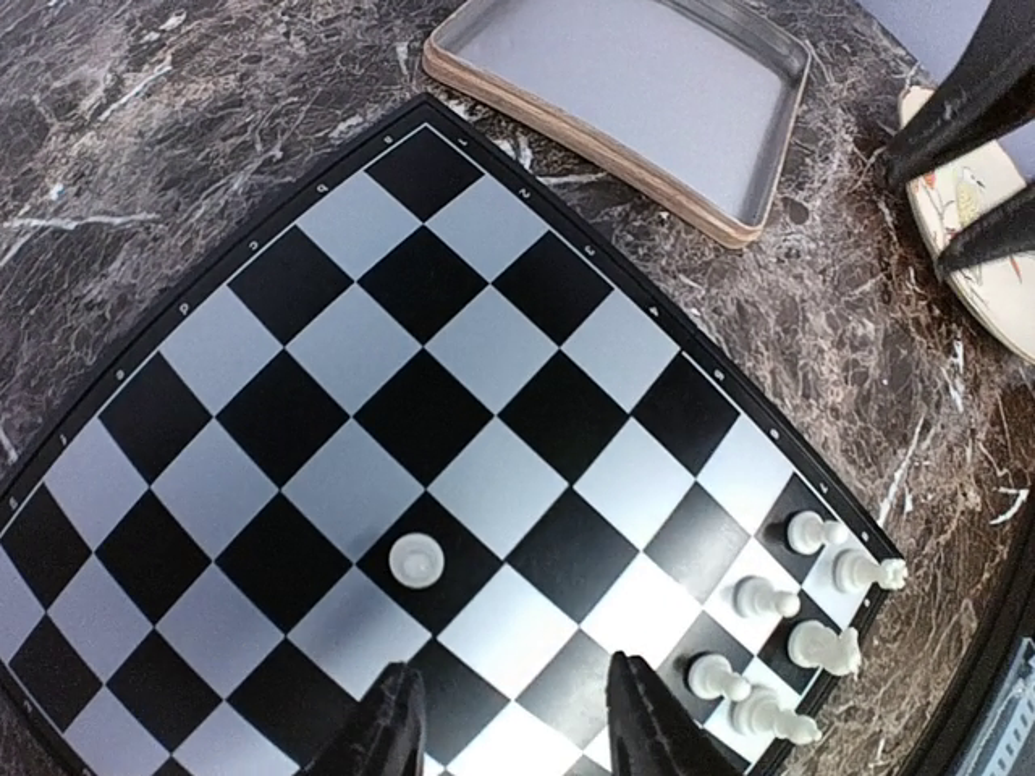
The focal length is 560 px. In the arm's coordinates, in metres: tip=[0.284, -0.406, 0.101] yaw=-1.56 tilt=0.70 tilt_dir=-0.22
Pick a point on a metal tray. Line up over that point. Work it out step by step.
Metal tray: pixel (676, 92)
Spot straight below the gripper: (471, 626)
Gap right in the picture ≈ 0.103 m
Gap up in the picture ≈ 0.233 m
Picture right, in the arm's axes = (cos(yaw), sin(yaw)) = (cos(-1.56), sin(-1.56)) = (0.011, -1.000)
Picture up, in the arm's axes = (-sin(yaw), cos(yaw)) = (1.000, 0.011)
Move = gap right × picture right + gap up × picture up = 0.103 × (0.011, -1.000) + 0.233 × (1.000, 0.011) = (0.234, -0.100) m
Target = tip + move = (0.284, -0.406) + (0.234, -0.100) = (0.518, -0.506) m
Length of the move = √(0.234² + (-0.100)²) = 0.254 m
Lined up before the move (within 0.02 m)? 0.254 ≥ 0.02, so no
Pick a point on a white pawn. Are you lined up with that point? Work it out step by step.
White pawn: pixel (713, 679)
Spot straight below the gripper: (471, 626)
Gap right in the picture ≈ 0.079 m
Gap up in the picture ≈ -0.024 m
Picture right, in the arm's axes = (cos(yaw), sin(yaw)) = (cos(-1.56), sin(-1.56)) = (0.011, -1.000)
Picture up, in the arm's axes = (-sin(yaw), cos(yaw)) = (1.000, 0.011)
Move = gap right × picture right + gap up × picture up = 0.079 × (0.011, -1.000) + (-0.024) × (1.000, 0.011) = (-0.023, -0.079) m
Target = tip + move = (0.284, -0.406) + (-0.023, -0.079) = (0.261, -0.485) m
Length of the move = √((-0.023)² + (-0.079)²) = 0.082 m
Lined up (within 0.02 m)? 0.082 ≥ 0.02, so no
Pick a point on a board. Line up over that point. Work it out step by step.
Board: pixel (418, 351)
Spot straight below the gripper: (471, 626)
Gap right in the picture ≈ -0.017 m
Gap up in the picture ≈ 0.085 m
Picture right, in the arm's axes = (cos(yaw), sin(yaw)) = (cos(-1.56), sin(-1.56)) = (0.011, -1.000)
Picture up, in the arm's axes = (-sin(yaw), cos(yaw)) = (1.000, 0.011)
Move = gap right × picture right + gap up × picture up = -0.017 × (0.011, -1.000) + 0.085 × (1.000, 0.011) = (0.085, 0.018) m
Target = tip + move = (0.284, -0.406) + (0.085, 0.018) = (0.369, -0.388) m
Length of the move = √(0.085² + 0.018²) = 0.087 m
Lined up before the move (within 0.02 m)? 0.087 ≥ 0.02, so no
